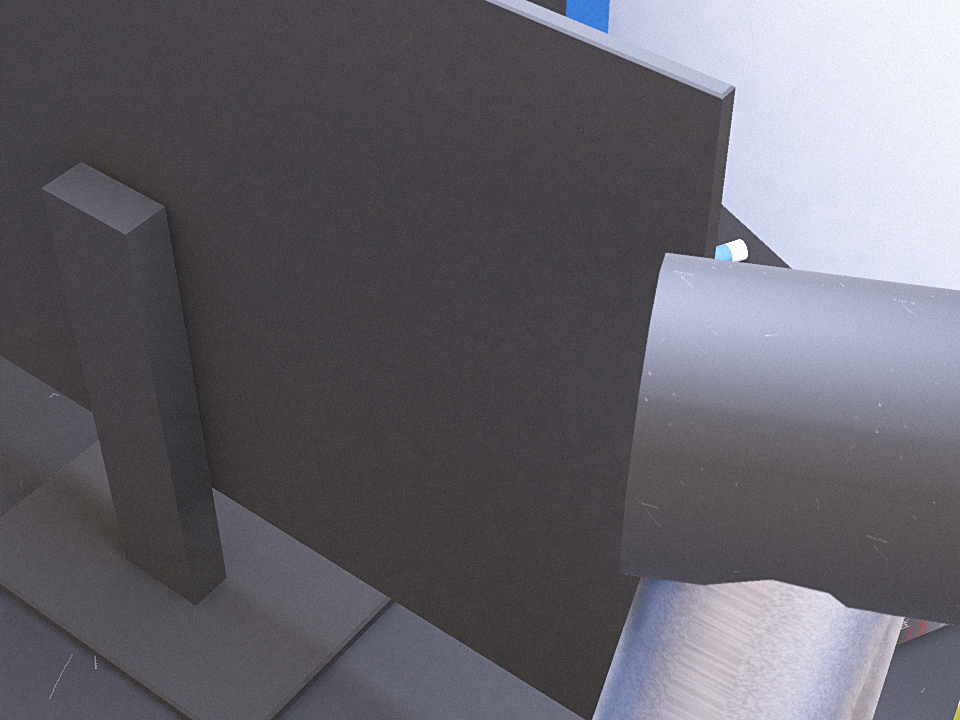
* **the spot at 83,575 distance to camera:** 0.983 metres
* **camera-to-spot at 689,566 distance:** 0.441 metres
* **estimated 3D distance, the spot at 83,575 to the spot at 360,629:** 0.163 metres
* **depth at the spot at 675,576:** 0.447 metres
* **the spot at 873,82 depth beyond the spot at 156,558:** 0.626 metres
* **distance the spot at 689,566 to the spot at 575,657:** 0.367 metres
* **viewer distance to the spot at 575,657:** 0.798 metres
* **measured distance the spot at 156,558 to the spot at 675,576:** 0.568 metres
